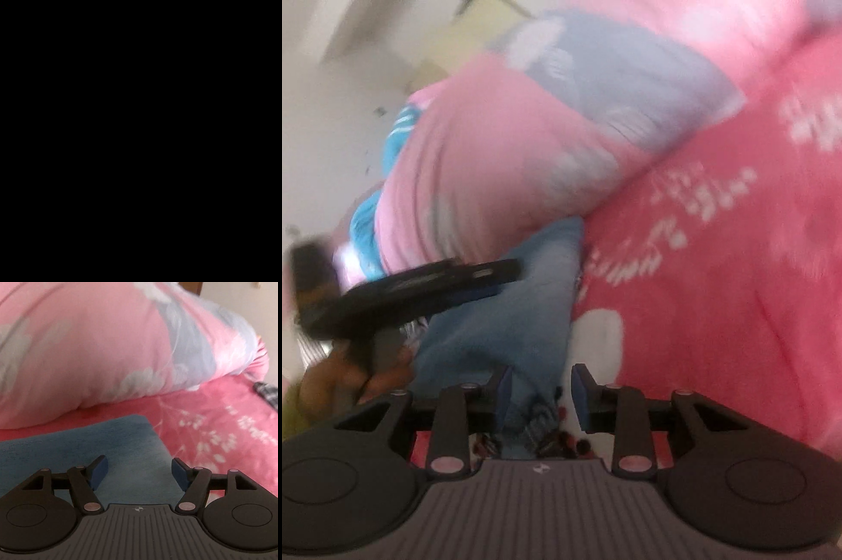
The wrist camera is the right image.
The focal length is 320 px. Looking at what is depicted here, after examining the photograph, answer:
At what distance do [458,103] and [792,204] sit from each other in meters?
0.446

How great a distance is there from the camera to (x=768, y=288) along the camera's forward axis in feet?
0.453

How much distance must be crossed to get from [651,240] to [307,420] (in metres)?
0.313

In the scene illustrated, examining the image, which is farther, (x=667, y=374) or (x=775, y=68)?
(x=775, y=68)

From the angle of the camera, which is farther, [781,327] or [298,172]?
[298,172]

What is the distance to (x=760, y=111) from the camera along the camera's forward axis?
0.849ft

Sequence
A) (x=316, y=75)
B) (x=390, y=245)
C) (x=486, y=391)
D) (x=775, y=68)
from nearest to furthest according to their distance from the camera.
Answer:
(x=486, y=391), (x=775, y=68), (x=390, y=245), (x=316, y=75)

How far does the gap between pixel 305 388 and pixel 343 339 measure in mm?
54

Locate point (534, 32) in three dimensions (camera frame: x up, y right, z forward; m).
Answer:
(0.386, -0.036, 0.389)

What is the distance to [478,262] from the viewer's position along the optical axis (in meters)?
0.456

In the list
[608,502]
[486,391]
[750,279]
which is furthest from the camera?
[750,279]

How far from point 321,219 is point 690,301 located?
5.545 feet

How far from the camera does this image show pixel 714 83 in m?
0.283

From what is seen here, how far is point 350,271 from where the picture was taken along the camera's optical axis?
77.0 centimetres

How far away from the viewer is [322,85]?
63.38 inches

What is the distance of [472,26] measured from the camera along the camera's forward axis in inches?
66.05

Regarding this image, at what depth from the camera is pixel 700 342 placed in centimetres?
15.0

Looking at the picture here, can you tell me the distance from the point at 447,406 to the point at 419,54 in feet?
10.277

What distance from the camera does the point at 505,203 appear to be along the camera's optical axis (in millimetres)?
389

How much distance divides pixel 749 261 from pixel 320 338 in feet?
0.940

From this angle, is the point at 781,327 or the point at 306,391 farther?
the point at 306,391

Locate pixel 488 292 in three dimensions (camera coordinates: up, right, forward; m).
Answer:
(-0.010, -0.054, 0.236)

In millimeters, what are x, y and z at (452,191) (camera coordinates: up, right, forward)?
(121, -146, 408)
